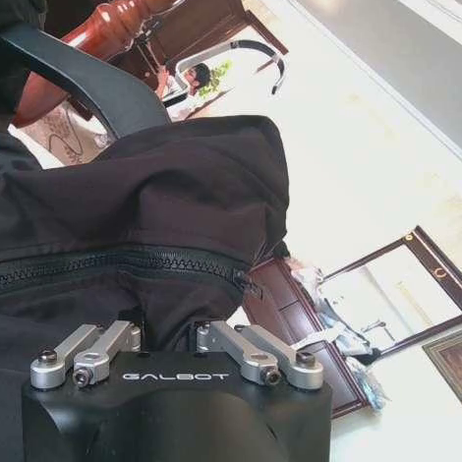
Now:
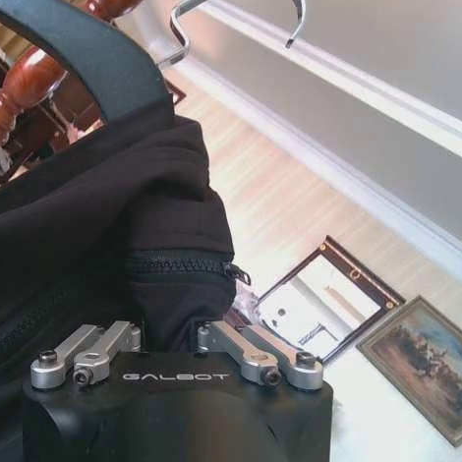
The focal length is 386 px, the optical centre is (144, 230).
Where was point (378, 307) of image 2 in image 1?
[459, 312]
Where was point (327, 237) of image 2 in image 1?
[417, 227]
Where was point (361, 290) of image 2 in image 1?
[443, 290]
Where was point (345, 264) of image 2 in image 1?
[432, 260]
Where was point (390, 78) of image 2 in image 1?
out of view
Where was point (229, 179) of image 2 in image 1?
[318, 149]
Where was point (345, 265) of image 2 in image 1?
[431, 261]
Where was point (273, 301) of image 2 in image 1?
[336, 285]
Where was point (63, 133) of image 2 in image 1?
[154, 73]
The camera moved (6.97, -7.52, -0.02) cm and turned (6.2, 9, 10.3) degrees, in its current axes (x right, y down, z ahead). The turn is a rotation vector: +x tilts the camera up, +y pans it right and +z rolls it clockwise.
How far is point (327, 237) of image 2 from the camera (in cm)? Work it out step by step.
Match in image 1: (417, 227)
Lens distortion: small
Without the rotation = (417, 227) rotated by (-6.2, -9, -10.3) degrees = (334, 228)
Parallax in y = 228 - 237 = -9 px, too small to triangulate
Estimated depth ~ 331.6 cm
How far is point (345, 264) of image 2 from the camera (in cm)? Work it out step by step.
Match in image 1: (432, 260)
Lens distortion: small
Without the rotation = (432, 260) rotated by (-6.2, -9, -10.3) degrees = (353, 255)
Parallax in y = 255 - 264 = -9 px, too small to triangulate
Estimated depth ~ 316.4 cm
